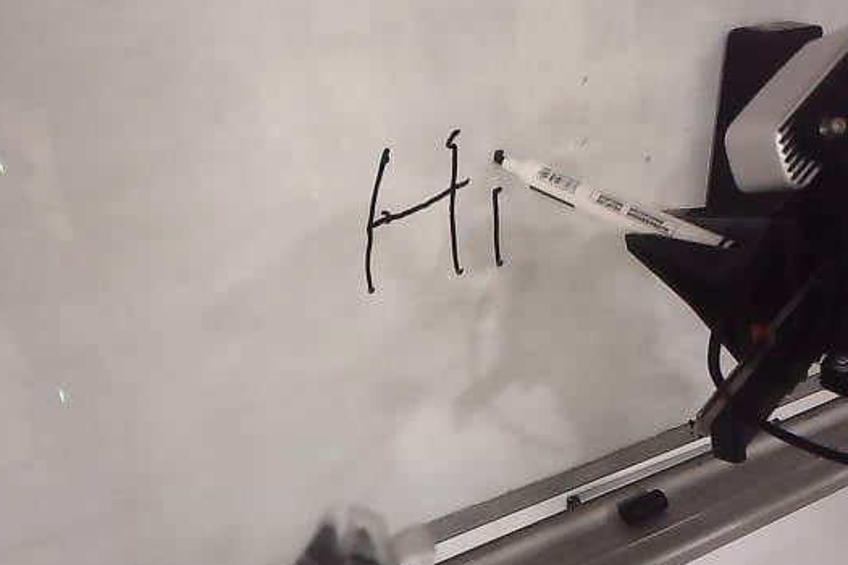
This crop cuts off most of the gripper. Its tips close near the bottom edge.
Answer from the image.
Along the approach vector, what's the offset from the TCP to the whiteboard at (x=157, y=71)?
9.5 inches along the approach axis.
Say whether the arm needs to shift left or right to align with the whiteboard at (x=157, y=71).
Hmm, left.
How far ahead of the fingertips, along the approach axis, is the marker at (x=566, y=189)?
Roughly 10.6 inches ahead of the tips.
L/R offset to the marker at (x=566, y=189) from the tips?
My estimate is 3.3 inches right.
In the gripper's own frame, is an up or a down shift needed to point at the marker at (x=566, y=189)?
The gripper should go down.
